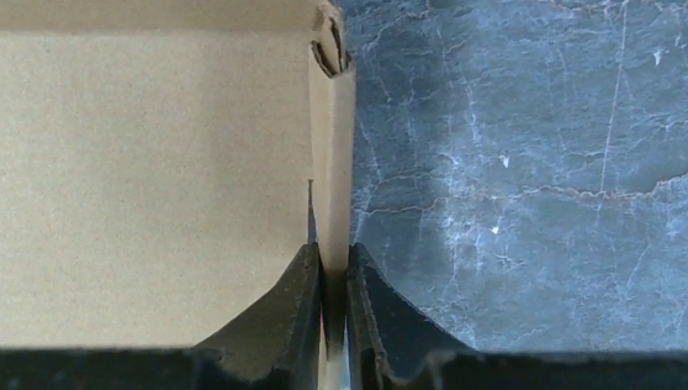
**Question:** camera to the surface at column 386, row 105 distance pls
**Answer:** 0.182 meters.

**Question:** camera to the surface at column 185, row 104 distance pls
**Answer:** 0.173 meters.

**Question:** camera to the surface at column 503, row 247 distance pls
**Answer:** 0.185 meters.

